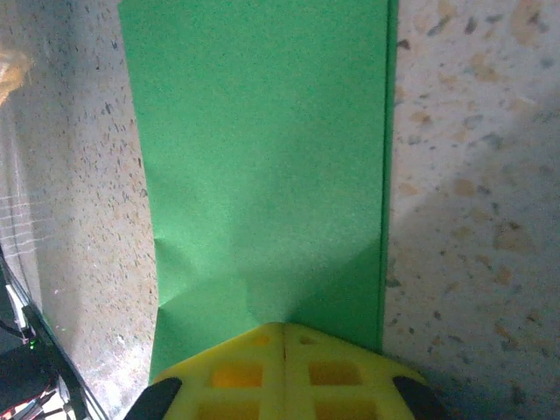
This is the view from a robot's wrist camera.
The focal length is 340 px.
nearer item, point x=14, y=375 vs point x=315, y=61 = point x=315, y=61
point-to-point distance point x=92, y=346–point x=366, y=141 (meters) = 0.288
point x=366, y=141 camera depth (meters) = 0.063
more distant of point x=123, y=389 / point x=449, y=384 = point x=123, y=389
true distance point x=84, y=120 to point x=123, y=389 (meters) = 0.180
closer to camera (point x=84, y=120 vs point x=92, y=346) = point x=84, y=120
